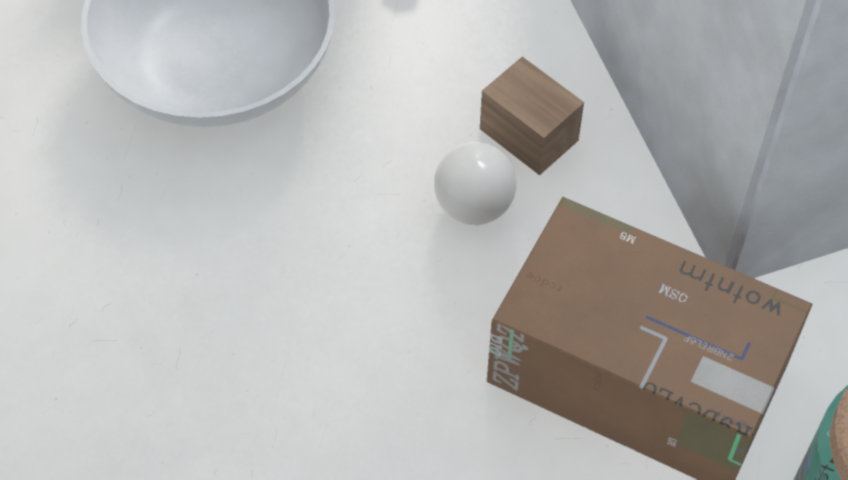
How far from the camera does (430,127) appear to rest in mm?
903

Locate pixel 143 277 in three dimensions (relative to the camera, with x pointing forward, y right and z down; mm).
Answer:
(852, -144, 19)

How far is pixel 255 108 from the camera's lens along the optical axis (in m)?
0.860

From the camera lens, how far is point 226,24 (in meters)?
0.935

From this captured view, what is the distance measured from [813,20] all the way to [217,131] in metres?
0.354

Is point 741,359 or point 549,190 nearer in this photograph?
point 741,359

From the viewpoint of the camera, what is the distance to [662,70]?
0.841 metres

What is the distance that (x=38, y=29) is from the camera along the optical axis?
3.075 ft

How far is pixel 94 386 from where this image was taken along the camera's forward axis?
81.9 cm

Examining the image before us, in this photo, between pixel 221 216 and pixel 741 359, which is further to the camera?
pixel 221 216

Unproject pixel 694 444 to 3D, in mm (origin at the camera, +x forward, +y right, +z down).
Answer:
(767, 125, 94)

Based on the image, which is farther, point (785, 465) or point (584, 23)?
point (584, 23)

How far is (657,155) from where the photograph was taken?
0.885 m

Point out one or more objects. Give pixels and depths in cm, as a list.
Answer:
- bowl [206, 54]: 92.3 cm
- box [644, 342]: 76.1 cm

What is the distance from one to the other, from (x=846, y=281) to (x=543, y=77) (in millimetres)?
189

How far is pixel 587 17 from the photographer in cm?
93.0

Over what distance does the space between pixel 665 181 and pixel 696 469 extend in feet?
0.561

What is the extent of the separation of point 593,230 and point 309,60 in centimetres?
20.2
